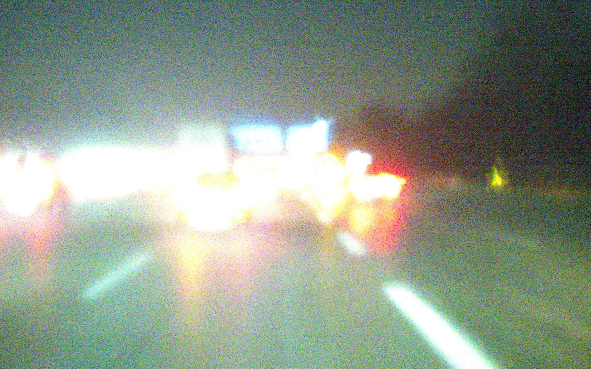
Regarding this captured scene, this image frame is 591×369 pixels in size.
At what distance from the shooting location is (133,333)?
9846 mm

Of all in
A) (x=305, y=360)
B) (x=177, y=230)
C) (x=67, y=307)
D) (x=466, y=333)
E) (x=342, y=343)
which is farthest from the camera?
(x=177, y=230)

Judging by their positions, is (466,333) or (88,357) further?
(466,333)

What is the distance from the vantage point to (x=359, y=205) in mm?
42400

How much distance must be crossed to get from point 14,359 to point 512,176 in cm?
5397

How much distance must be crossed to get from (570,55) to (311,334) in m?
54.4

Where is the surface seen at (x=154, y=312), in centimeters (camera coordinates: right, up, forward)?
(-147, -139, 1121)

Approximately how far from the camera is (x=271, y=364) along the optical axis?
8.25 metres

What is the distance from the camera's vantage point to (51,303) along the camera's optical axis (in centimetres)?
1177

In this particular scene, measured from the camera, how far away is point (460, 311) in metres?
11.2

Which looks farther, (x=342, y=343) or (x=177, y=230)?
(x=177, y=230)

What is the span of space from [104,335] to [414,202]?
33110 mm

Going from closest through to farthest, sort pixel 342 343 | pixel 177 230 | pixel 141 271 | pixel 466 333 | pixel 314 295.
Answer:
pixel 342 343 → pixel 466 333 → pixel 314 295 → pixel 141 271 → pixel 177 230

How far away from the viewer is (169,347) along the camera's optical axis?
29.8ft

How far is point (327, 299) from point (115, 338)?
3491 millimetres

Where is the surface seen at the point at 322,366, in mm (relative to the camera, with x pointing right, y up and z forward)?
(228, -1478, 8434)

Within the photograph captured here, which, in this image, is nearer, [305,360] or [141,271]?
[305,360]

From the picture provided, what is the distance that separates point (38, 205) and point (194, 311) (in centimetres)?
2101

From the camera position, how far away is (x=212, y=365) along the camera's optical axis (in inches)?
329

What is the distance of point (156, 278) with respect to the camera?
48.5 feet

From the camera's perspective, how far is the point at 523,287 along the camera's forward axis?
13780 millimetres

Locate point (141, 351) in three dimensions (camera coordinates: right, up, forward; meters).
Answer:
(-1.28, -1.43, 8.88)

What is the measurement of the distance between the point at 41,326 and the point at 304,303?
3.16 metres
